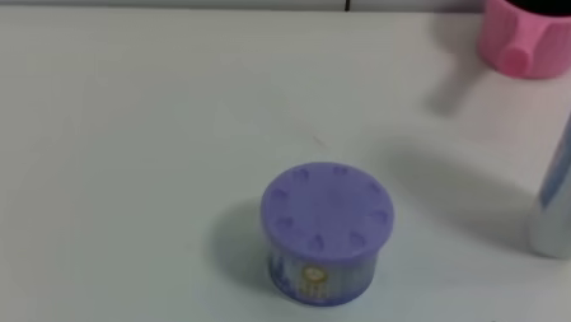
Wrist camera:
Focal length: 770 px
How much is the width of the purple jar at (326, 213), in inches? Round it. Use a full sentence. For the purple jar at (326, 213), the width is 3 in.
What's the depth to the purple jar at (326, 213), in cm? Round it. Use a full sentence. Looking through the camera, the purple jar at (326, 213) is about 45 cm away.
